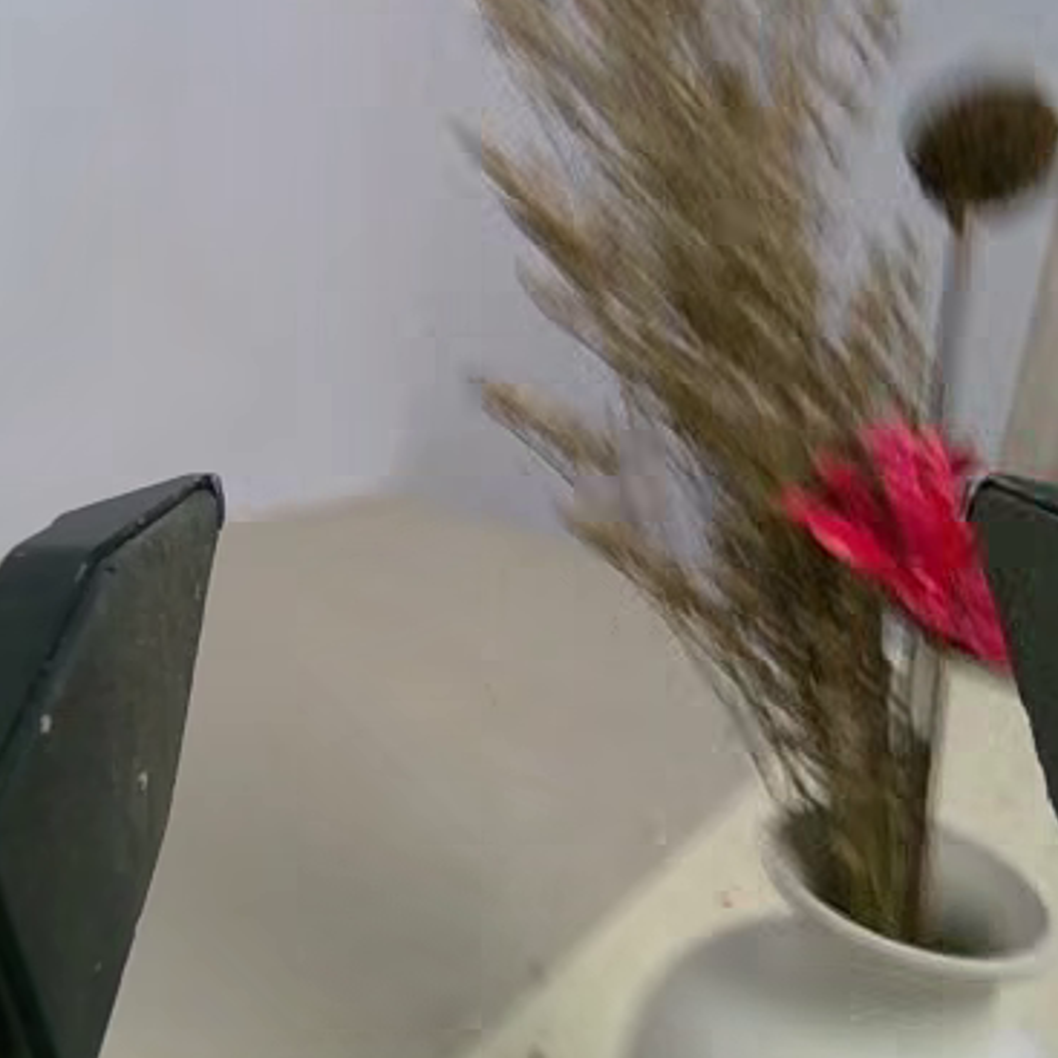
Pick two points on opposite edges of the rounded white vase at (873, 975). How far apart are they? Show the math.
Physical size ≈ 6.5 cm
Endpoints: (664, 975), (1027, 975)
Size in pixels = 1027 - 664 = 363 px
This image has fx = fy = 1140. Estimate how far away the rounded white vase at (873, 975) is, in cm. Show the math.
Depth = focal length * physical size / size in pixels = 1140 * 6.5 / 363 = 20.4 cm
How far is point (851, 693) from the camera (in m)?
0.194
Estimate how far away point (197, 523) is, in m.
0.098
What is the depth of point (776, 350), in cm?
19.1
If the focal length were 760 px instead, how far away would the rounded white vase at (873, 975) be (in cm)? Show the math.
Depth = focal length * physical size / size in pixels = 760 * 6.5 / 363 = 13.6 cm
